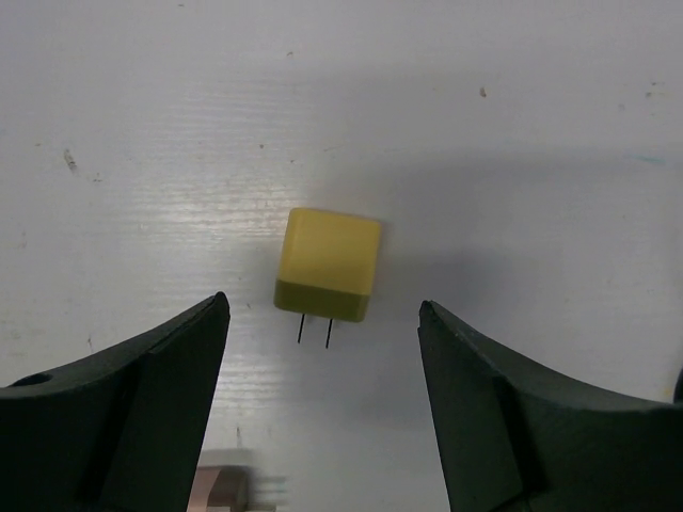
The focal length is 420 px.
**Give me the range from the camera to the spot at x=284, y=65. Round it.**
Around 0.19 m.

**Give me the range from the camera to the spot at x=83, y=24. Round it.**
Around 0.19 m.

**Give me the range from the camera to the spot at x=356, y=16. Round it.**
Around 0.19 m.

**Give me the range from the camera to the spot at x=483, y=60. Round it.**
Around 0.19 m.

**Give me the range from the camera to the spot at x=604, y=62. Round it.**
Around 0.20 m.

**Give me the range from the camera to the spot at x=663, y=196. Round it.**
Around 0.20 m.

